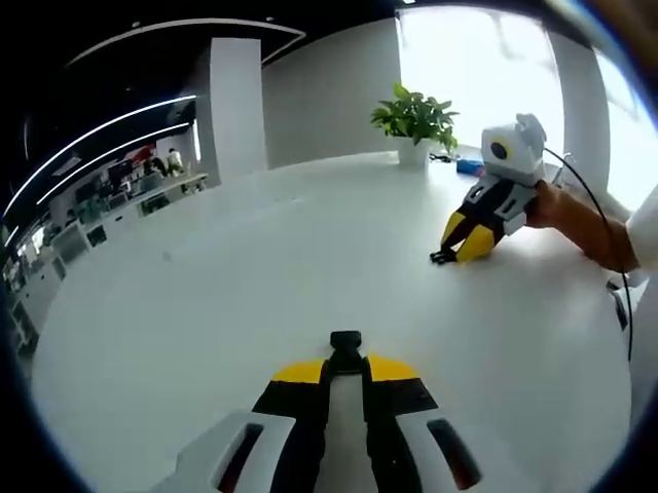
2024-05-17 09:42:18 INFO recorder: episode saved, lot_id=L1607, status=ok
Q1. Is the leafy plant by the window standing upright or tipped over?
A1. The plant is standing upright.

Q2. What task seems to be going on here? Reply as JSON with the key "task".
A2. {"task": "handling small black objects on a tabletop with two grippers"}

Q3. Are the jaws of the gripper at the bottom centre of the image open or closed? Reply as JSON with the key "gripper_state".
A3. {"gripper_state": "closed"}

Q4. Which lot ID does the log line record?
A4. L1607

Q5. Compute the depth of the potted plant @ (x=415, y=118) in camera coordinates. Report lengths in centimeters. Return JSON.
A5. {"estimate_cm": 64.9}

